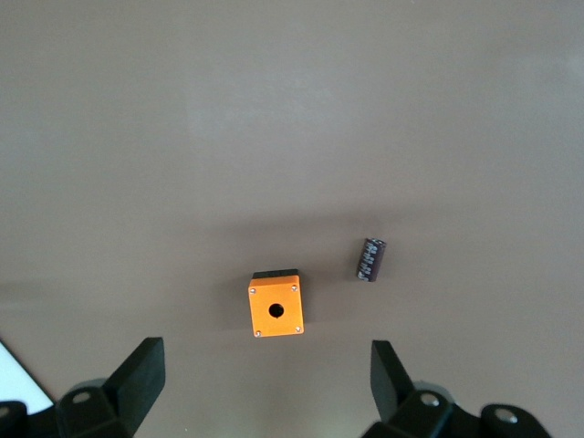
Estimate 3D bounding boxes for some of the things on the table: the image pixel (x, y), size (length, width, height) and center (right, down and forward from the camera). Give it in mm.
1. orange box: [275, 297], [84, 72, 63], [-22, 121, 532] mm
2. black cylindrical capacitor: [370, 259], [63, 29, 25], [119, 61, 539] mm

